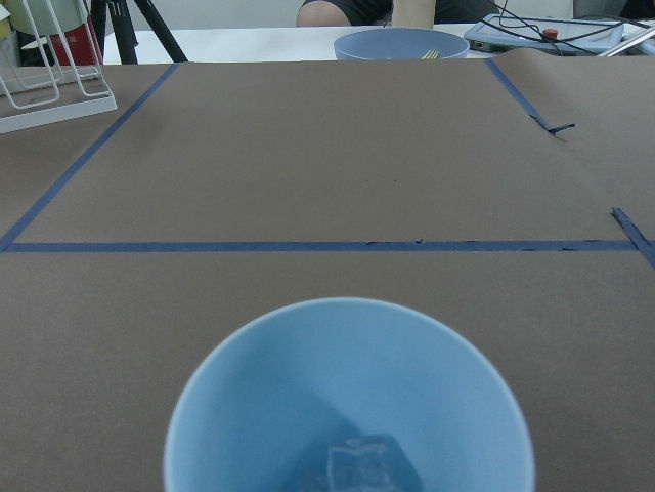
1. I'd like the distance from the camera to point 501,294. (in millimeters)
About 259 millimeters.
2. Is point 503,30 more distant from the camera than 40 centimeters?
Yes.
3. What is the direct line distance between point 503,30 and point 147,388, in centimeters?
About 103.3 centimeters.
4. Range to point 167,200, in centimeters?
About 35.0 centimeters.
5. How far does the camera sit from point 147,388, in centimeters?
About 21.7 centimeters.
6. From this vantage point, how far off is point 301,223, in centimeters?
About 32.0 centimeters.
